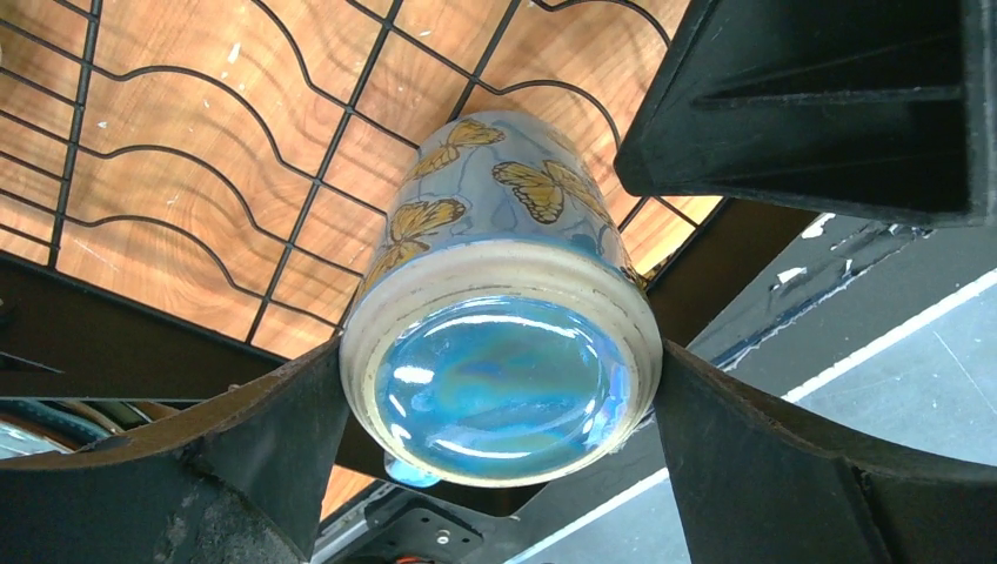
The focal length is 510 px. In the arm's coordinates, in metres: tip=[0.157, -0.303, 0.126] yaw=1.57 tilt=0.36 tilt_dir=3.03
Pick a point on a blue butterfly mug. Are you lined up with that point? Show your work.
Blue butterfly mug: at (500, 351)
Going straight down, the gripper lands at: (502, 346)
Error right in the picture: about -0.002 m
Error up in the picture: about 0.017 m
Picture right, in the arm's axes = (cos(yaw), sin(yaw)) = (cos(1.57), sin(1.57)) = (0.001, 1.000)
Picture up, in the arm's axes = (-sin(yaw), cos(yaw)) = (-1.000, 0.001)
Move = error right * picture right + error up * picture up = -0.002 * (0.001, 1.000) + 0.017 * (-1.000, 0.001) = (-0.017, -0.002) m
New position = tip + move = (0.157, -0.303) + (-0.017, -0.002) = (0.140, -0.305) m
Distance to move = sqrt((-0.017)^2 + (-0.002)^2) = 0.017 m
Lined up (within 0.02 m)? 0.017 < 0.02, so yes
